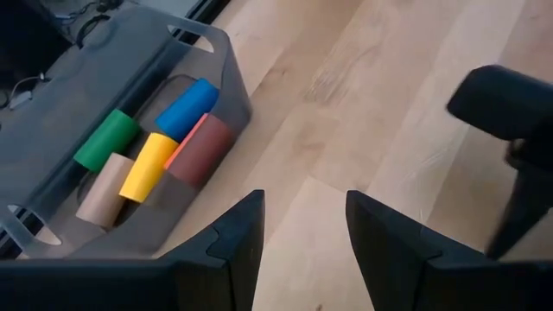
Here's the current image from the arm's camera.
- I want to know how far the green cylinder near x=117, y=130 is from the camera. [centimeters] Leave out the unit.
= 26.8
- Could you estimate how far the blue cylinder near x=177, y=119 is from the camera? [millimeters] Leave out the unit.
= 252
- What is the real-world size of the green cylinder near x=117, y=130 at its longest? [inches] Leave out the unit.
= 2.4
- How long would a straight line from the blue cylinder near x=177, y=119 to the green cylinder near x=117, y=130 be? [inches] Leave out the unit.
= 2.6
